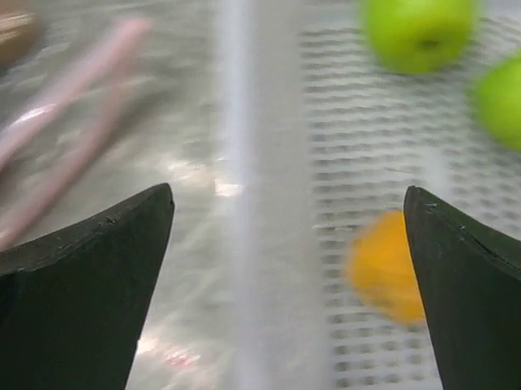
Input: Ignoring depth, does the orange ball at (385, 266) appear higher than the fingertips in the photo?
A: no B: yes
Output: A
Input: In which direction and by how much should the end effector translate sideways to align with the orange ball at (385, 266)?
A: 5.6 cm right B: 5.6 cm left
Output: A
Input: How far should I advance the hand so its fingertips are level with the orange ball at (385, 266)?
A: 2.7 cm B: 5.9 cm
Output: A
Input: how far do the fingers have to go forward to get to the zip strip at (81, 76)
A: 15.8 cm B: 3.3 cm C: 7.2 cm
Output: A
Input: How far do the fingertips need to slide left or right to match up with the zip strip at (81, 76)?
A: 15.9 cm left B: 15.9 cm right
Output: A
